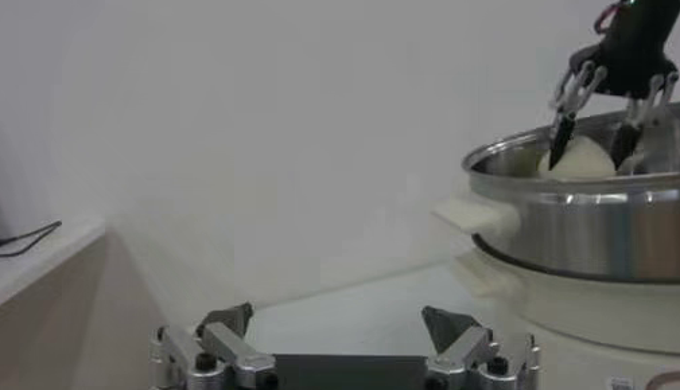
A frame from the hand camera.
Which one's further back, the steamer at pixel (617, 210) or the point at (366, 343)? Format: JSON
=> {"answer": "point at (366, 343)"}
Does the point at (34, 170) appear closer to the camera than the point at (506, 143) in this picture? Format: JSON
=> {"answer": false}
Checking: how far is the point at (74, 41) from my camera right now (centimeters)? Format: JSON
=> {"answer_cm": 63.9}
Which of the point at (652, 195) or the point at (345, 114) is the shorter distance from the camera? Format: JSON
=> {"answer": "point at (652, 195)"}
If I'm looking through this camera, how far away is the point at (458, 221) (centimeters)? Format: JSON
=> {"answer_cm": 36.7}
